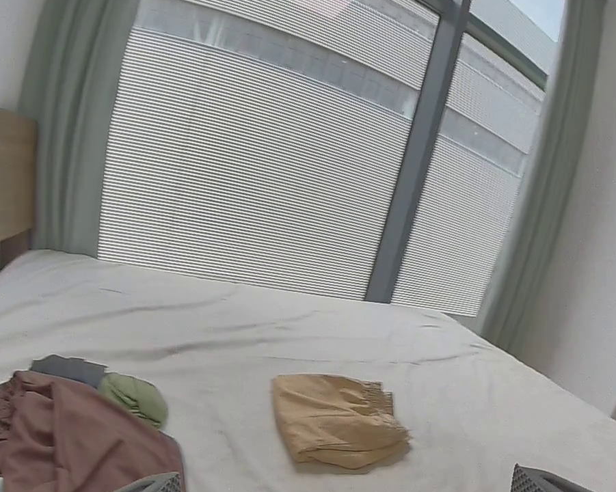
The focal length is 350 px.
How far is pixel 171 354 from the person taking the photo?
73.4cm

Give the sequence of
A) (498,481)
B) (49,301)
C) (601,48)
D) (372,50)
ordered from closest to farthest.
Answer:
(498,481) < (49,301) < (372,50) < (601,48)

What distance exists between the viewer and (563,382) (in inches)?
68.05

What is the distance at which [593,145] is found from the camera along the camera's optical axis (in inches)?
73.81

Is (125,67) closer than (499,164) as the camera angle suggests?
Yes

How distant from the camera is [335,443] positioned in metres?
0.517

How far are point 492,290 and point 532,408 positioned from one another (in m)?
1.187

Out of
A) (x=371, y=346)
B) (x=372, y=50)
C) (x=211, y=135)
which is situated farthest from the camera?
(x=372, y=50)

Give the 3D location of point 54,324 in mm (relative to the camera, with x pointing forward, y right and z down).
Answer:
(706, -585, 160)

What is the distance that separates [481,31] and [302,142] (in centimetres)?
130.0

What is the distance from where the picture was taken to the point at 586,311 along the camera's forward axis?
1721 millimetres

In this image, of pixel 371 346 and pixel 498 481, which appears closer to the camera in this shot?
pixel 498 481

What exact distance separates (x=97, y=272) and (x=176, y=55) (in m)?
0.932

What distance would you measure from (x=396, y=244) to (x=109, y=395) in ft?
4.927

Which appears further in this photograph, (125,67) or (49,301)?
(125,67)

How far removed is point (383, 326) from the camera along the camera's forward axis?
135.7 centimetres

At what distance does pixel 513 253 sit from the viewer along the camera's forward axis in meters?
1.887

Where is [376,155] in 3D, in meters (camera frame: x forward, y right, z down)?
(1.773, 0.340, -0.465)

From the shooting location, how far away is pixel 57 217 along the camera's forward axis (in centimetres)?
119.5

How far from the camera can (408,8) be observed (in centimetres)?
167.6

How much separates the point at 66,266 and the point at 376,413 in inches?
43.06

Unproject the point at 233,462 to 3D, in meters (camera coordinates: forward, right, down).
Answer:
(0.473, -0.120, 0.325)

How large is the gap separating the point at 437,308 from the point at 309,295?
84.1cm
